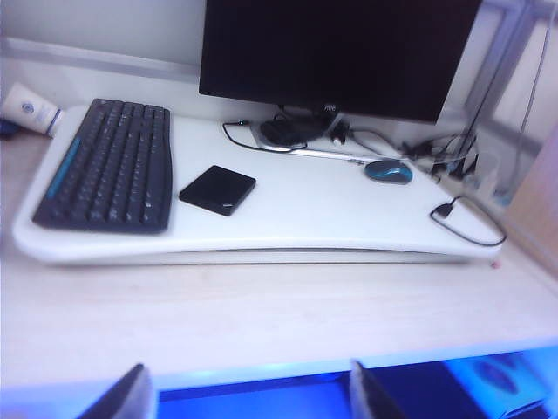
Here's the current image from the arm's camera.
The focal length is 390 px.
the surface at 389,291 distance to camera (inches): 23
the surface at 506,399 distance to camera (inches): 32
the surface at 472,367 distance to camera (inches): 34
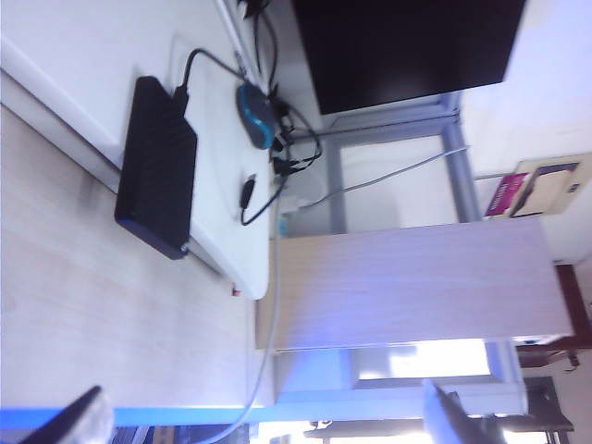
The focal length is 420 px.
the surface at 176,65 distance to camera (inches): 15
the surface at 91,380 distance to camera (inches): 12
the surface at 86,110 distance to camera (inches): 10
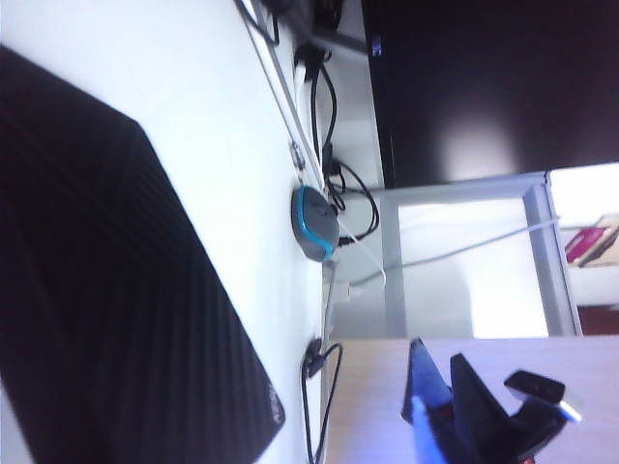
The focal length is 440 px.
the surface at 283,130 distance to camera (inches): 17
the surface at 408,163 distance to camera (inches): 23
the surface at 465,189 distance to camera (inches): 33
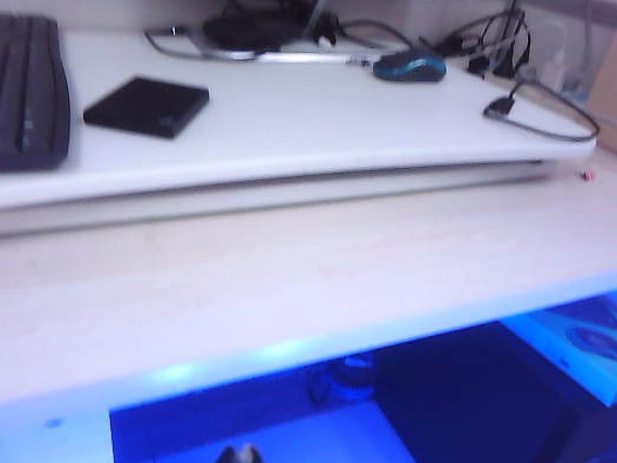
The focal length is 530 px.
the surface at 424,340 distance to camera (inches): 42
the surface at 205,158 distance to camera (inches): 17
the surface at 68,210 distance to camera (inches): 16
